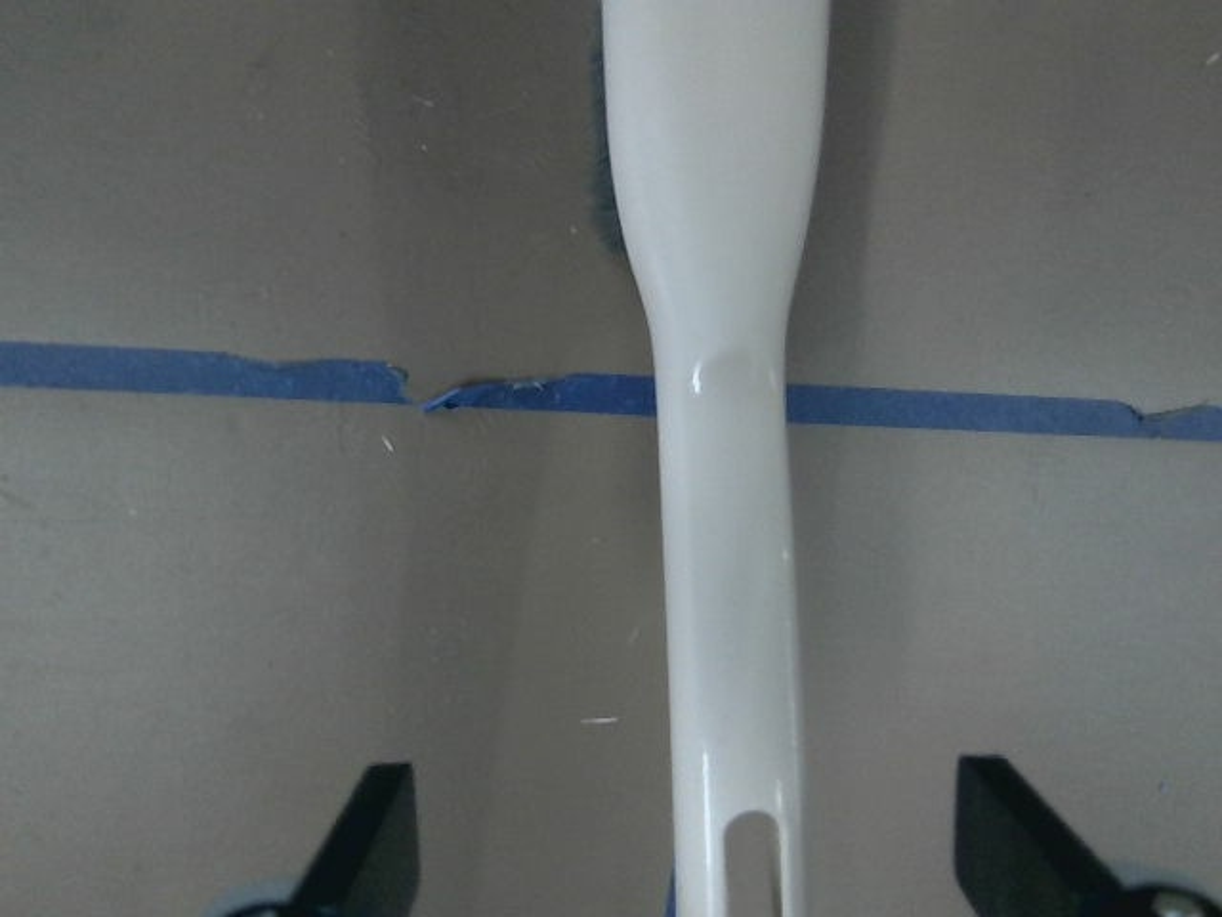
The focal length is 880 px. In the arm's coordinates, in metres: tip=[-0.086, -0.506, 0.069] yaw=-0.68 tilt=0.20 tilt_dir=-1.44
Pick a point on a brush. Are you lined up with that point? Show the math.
Brush: at (715, 81)
Going straight down, the gripper lands at: (681, 784)
Offset right in the image ≈ 0.008 m
Offset up in the image ≈ 0.121 m
Image right, in the arm's axes = (cos(yaw), sin(yaw)) = (cos(-0.68), sin(-0.68)) = (0.778, -0.629)
Image up, in the arm's axes = (-sin(yaw), cos(yaw)) = (0.629, 0.778)
Move = offset right × image right + offset up × image up = 0.008 × (0.778, -0.629) + 0.121 × (0.629, 0.778) = (0.082, 0.089) m
Target = tip + move = (-0.086, -0.506) + (0.082, 0.089) = (-0.004, -0.417) m
Distance to move = √(0.082² + 0.089²) = 0.121 m
Lined up (within 0.02 m)? 0.121 ≥ 0.02, so no
